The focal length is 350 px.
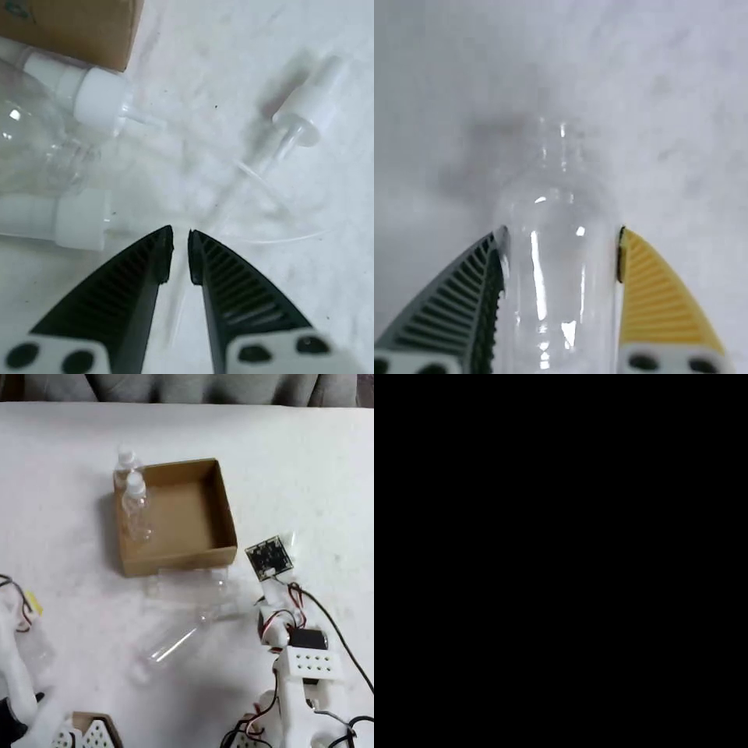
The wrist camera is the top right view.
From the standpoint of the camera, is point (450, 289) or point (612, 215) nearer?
point (450, 289)

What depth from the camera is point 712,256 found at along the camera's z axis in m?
0.144

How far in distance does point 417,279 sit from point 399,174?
0.140 feet

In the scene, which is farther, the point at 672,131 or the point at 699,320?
the point at 672,131

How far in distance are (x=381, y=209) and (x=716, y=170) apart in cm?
12.9

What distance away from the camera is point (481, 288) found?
0.099 m

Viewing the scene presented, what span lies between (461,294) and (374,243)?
0.062 metres

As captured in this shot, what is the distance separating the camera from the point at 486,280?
103 millimetres

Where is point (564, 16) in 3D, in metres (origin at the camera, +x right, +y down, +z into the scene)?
(0.001, -0.059, 0.122)

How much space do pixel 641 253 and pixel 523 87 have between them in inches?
2.80

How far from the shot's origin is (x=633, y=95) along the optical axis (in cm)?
12.9

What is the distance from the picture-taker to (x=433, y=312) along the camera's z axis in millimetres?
87

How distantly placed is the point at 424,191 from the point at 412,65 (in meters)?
0.046

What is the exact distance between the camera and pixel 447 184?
0.434 ft

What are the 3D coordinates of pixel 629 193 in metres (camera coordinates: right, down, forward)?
(0.027, 0.003, 0.137)

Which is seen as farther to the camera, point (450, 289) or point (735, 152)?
point (735, 152)

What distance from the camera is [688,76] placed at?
0.129 metres

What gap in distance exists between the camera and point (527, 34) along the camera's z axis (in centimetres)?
12.3

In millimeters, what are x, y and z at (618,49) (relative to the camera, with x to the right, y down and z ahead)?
(21, -49, 126)

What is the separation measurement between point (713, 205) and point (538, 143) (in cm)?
7.3

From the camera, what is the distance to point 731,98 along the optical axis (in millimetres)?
131
